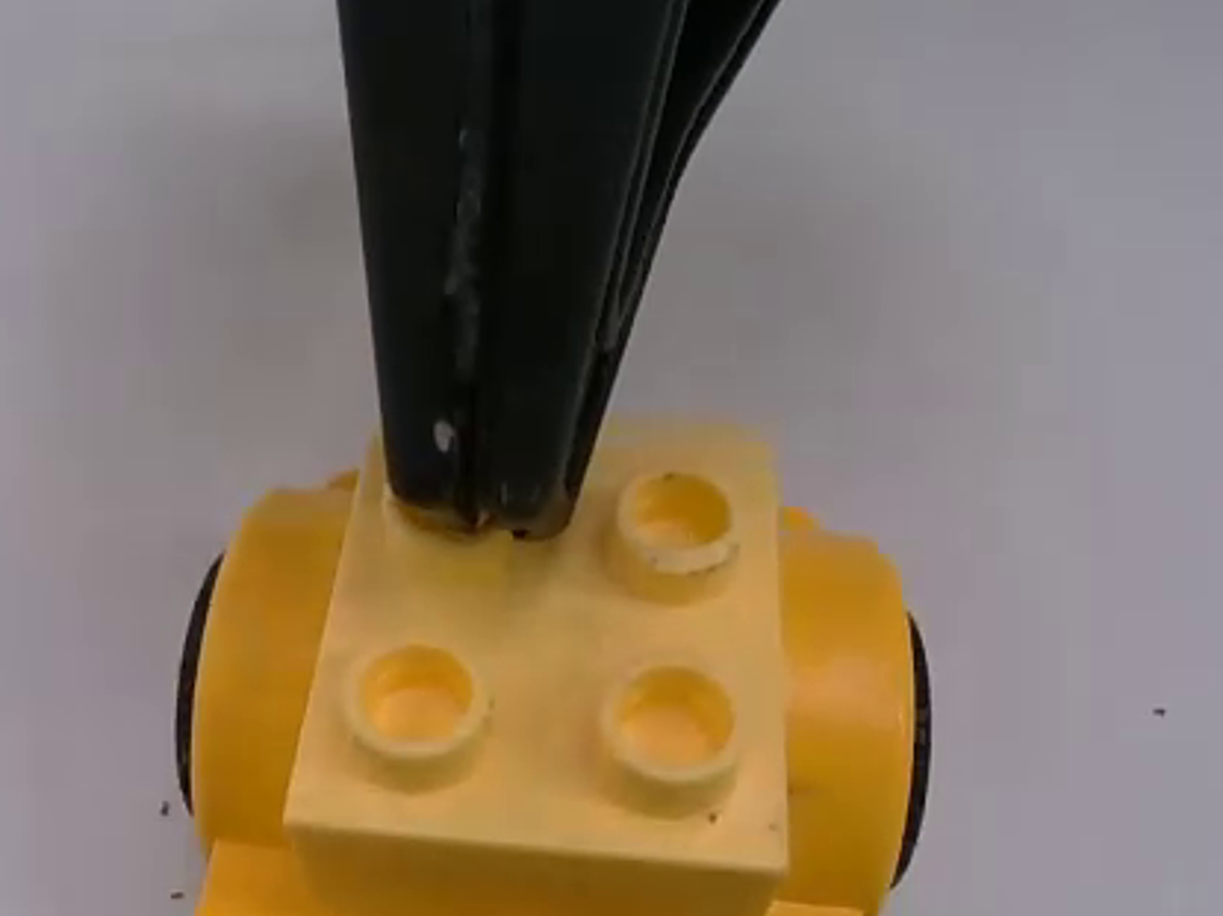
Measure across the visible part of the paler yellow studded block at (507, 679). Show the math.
True size ≈ 3.0 cm
Endpoints: (316, 668), (784, 697)
Size in the image = √((784 − 316)² + (697 − 668)²) = 469 px
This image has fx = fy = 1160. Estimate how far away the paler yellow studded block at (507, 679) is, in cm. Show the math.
Distance = focal length × true size ÷ size in the image = 1160 × 3.0 ÷ 469 = 7.4 cm
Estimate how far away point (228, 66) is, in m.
0.192
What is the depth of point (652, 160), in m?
0.066
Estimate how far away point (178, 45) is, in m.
0.196
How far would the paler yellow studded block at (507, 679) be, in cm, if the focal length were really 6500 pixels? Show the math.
Distance = focal length × true size ÷ size in the image = 6500 × 3.0 ÷ 469 = 41.6 cm
